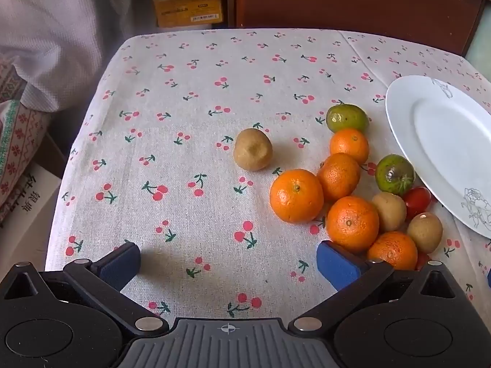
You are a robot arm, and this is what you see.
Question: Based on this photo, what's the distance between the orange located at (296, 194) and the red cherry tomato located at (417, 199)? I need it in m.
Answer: 0.091

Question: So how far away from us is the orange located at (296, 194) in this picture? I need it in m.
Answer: 0.150

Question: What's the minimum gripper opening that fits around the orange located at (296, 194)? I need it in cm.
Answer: 3.2

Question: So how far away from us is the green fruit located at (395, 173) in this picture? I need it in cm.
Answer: 15.5

